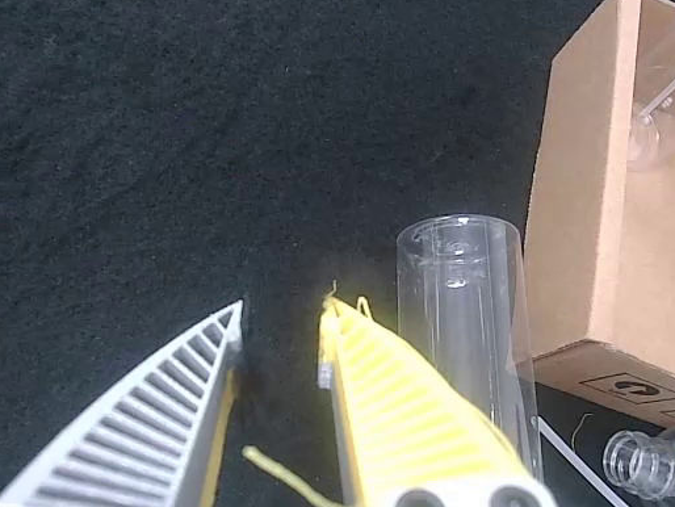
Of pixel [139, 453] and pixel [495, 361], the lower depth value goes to pixel [139, 453].
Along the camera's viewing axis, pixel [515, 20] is 28.7 cm out.
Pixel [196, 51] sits 23.7 cm from the camera.
